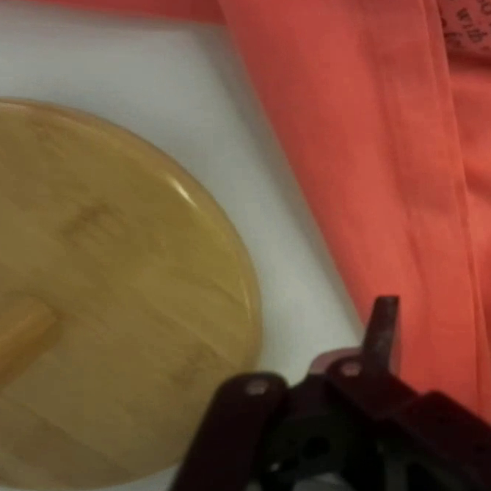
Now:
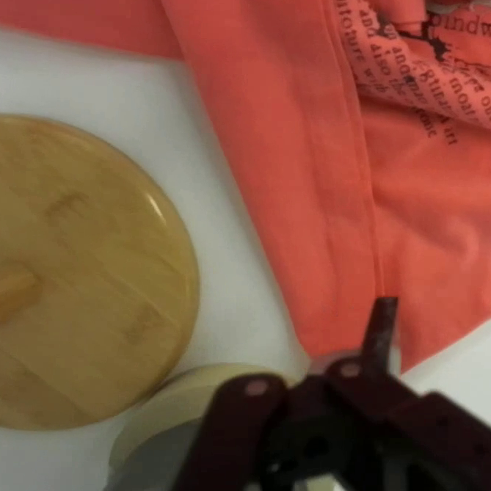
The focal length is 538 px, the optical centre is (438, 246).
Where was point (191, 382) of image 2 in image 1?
hidden
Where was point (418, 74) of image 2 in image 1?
out of view
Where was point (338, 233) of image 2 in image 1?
[423, 229]
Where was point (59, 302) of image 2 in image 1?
[84, 340]
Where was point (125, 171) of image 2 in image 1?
[155, 169]
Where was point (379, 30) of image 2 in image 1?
out of view
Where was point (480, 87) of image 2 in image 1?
out of view
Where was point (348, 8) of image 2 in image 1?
out of view
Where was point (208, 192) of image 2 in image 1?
[258, 190]
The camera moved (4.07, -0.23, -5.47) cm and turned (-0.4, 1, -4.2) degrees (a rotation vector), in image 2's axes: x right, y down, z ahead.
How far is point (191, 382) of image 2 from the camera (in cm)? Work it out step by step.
In image 1: hidden, so can't triangulate
Depth by eye: about 28.0 cm
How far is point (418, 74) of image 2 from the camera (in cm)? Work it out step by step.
In image 1: out of view, so can't triangulate
Depth by eye: about 22.8 cm
